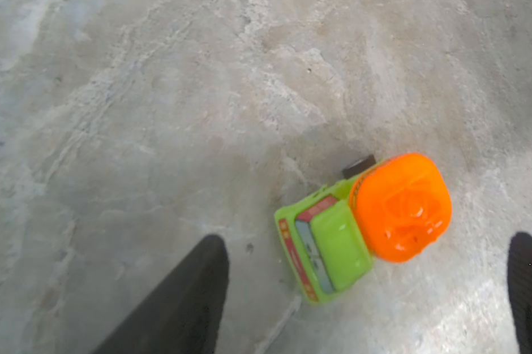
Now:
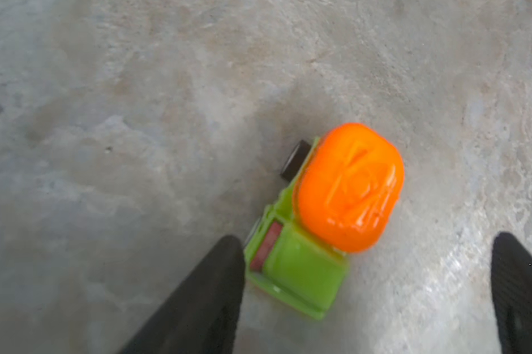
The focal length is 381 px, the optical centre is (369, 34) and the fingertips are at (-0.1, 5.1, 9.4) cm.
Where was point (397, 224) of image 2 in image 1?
[493, 197]
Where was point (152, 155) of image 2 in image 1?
[335, 84]
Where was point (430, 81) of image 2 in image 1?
[530, 96]
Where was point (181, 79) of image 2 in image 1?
[359, 37]
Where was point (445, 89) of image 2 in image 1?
out of view
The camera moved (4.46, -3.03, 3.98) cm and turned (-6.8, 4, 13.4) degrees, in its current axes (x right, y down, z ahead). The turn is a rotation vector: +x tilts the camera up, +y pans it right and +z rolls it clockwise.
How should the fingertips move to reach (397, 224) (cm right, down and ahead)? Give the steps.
Match in image 1: (493, 197)
Lens distortion: small
With the camera's turn undone = (493, 197) rotated by (6.8, -4, -13.4) degrees = (487, 116)
Disparity in y = 116 − 224 = -108 px
Pixels from centre = 116 − 34 = 82 px
Depth = (focal length × move down − pixels from centre × move ahead) / disparity = (381 × (-3.03) − 82 × 3.98) / (-108) = (-1154.43 − 326.36) / (-108) = -1480.79 / (-108) = 13.7 cm
Right of the camera ≈ 1.0 cm
Down from the camera ≈ 6.4 cm
From the fingertips = (right, down, depth) − fingertips = (1.0, 6.4, 13.7) − (-0.1, 5.1, 9.4) = (1.1, 1.3, 4.3) cm
Would the fingertips close on that exact spot? no
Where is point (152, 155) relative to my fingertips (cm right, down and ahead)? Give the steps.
Match in image 1: (335, 84)
Lens distortion: small
With the camera's turn undone = (335, 84) rotated by (6.8, -4, -13.4) degrees = (316, 49)
Disparity in x = 316 − 152 = 164 px
Pixels from centre = 316 − 369 = -53 px
Depth = (focal length × move right − pixels from centre × move ahead) / disparity = (381 × 4.46 − (-53) × 3.98) / 164 = (1699.26 − (-210.94)) / 164 = 1910.2 / 164 = 11.6 cm
Right of the camera ≈ -6.6 cm
Down from the camera ≈ 3.4 cm
From the fingertips = (right, down, depth) − fingertips = (-6.6, 3.4, 11.6) − (-0.1, 5.1, 9.4) = (-6.5, -1.7, 2.2) cm
Would the fingertips close on that exact spot? no
